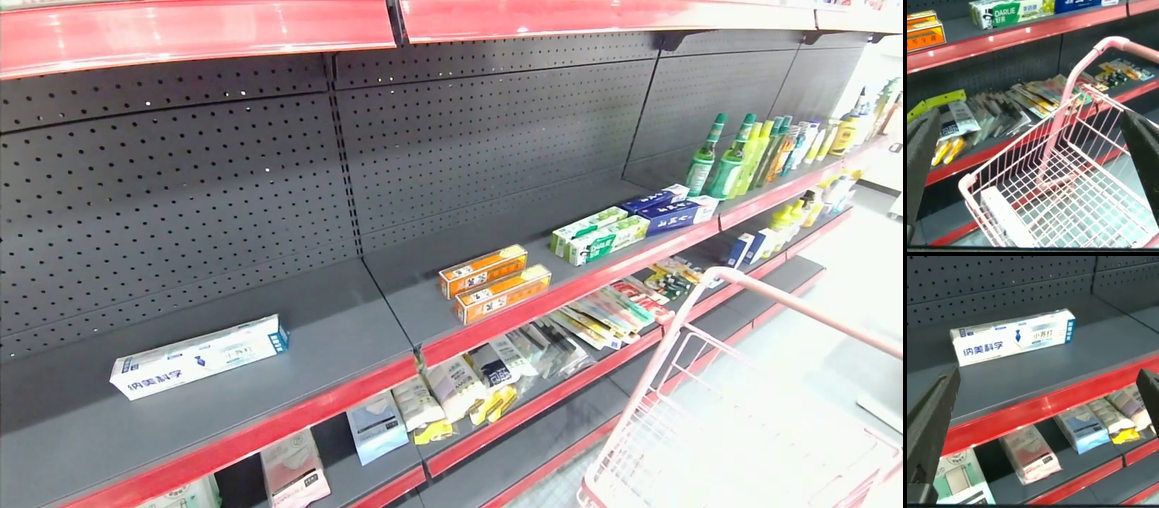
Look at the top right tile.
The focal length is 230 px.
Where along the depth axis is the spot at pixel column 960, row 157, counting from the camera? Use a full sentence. From where the picture was taken, the spot at pixel column 960, row 157 is about 820 millimeters away.
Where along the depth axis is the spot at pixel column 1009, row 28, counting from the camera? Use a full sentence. From where the picture was taken, the spot at pixel column 1009, row 28 is about 617 millimeters away.
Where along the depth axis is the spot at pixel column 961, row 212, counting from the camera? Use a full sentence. From where the picture was taken, the spot at pixel column 961, row 212 is about 1091 millimeters away.
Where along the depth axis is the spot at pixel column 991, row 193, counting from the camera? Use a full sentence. From where the picture was taken, the spot at pixel column 991, row 193 is about 584 millimeters away.
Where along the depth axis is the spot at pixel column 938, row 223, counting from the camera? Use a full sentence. From where the picture was taken, the spot at pixel column 938, row 223 is about 1057 millimeters away.
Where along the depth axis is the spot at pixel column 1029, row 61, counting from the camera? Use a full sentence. From where the picture was taken, the spot at pixel column 1029, row 61 is about 1092 millimeters away.
